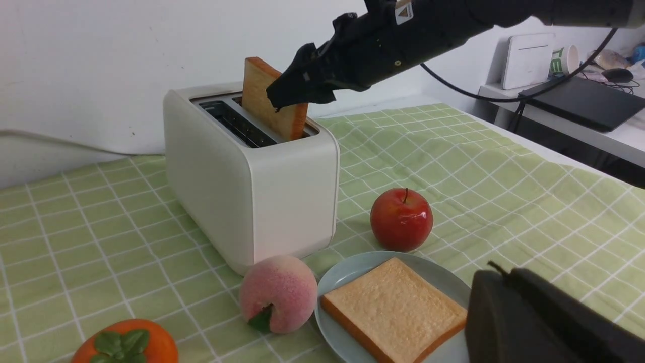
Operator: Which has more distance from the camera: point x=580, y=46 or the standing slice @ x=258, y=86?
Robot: Point x=580, y=46, I'd say.
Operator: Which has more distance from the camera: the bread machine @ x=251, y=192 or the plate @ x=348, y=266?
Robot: The plate, I'd say.
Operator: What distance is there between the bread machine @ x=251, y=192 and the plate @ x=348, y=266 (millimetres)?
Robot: It comes to 160 millimetres.
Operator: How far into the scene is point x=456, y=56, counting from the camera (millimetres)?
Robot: 1161 millimetres or so.
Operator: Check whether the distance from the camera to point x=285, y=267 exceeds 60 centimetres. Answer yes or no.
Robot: No.
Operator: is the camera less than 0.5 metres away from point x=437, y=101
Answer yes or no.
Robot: No.
